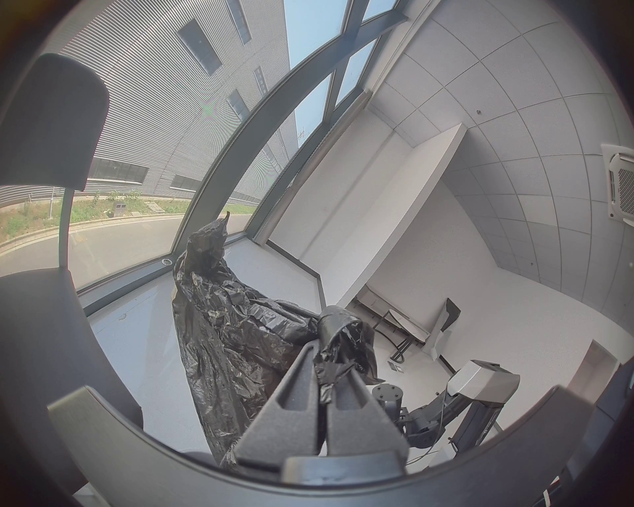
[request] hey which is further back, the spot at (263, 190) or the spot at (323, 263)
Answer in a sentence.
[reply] That's the spot at (323, 263).
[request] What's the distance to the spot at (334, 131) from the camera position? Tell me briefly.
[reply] 2.10 m or so.
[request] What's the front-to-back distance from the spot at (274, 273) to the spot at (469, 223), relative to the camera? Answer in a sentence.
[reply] The spot at (469, 223) is farther by 0.78 m.
